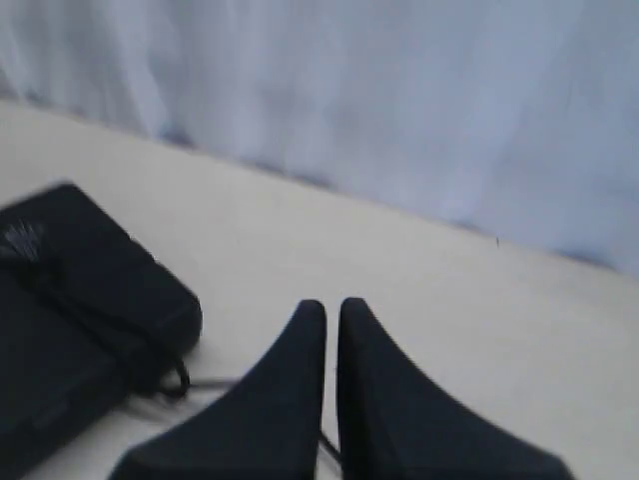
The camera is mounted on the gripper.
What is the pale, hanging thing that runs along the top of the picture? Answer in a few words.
A pale curtain or draped cloth
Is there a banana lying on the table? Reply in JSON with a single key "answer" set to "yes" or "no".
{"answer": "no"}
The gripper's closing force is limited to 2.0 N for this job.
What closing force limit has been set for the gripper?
The gripper's closing force is limited to 2.0 N.
Please report the distance between the lens and the case located at x=70, y=301.
about 398 mm
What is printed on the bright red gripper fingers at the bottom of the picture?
The gripper fingers are black, not bright red, and no print can be seen on them.
From the camera, how far is the spot at x=571, y=49?
about 519 mm
